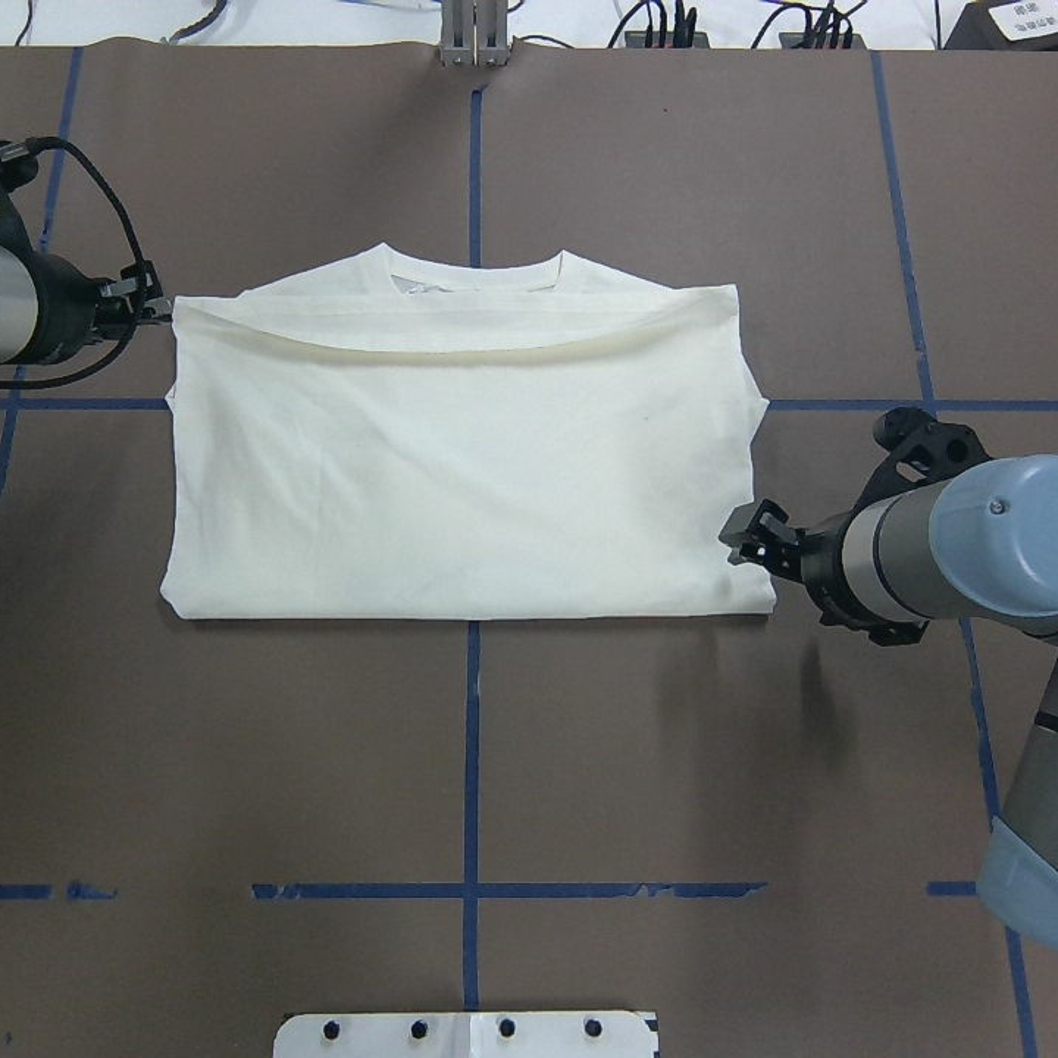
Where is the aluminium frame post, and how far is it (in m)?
(473, 33), 0.991 m
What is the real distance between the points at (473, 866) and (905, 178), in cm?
74.9
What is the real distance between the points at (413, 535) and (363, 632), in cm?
8.9
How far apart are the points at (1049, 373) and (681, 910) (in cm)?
57.3
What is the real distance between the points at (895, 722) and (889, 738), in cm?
1.4
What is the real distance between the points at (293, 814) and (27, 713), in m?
0.224
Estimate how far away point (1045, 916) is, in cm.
51.3
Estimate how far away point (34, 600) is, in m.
0.828
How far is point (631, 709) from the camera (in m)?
0.807
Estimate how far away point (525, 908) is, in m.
0.754
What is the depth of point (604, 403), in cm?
89.3
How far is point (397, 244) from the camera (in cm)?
95.6
